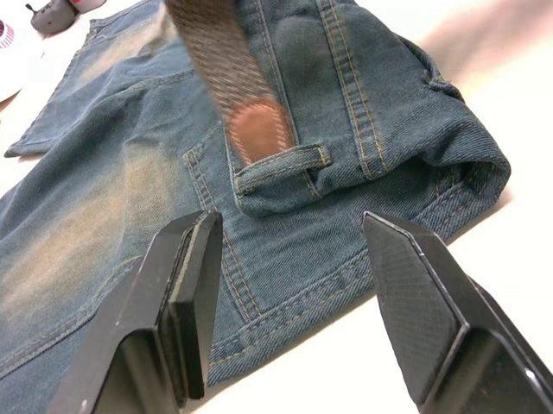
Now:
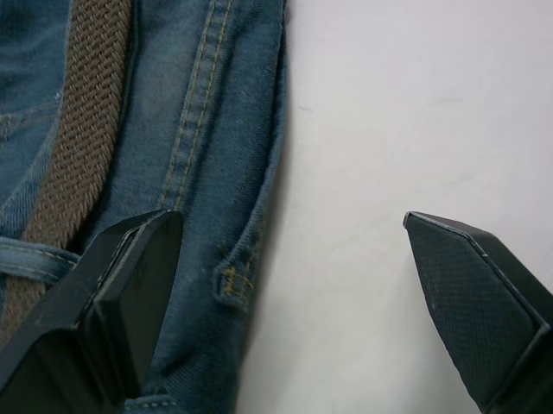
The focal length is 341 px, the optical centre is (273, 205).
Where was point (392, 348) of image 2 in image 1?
out of view
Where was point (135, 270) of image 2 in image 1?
on the gripper
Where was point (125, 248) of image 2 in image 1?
on the gripper
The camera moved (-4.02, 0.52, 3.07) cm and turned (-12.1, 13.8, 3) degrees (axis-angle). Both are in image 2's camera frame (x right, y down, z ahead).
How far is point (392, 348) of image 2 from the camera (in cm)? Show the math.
Match in image 1: out of view, so can't triangulate
Estimated depth: about 10.8 cm
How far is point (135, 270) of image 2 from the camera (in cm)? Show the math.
Match in image 1: it moves with the camera, so can't triangulate
Estimated depth: about 6.4 cm
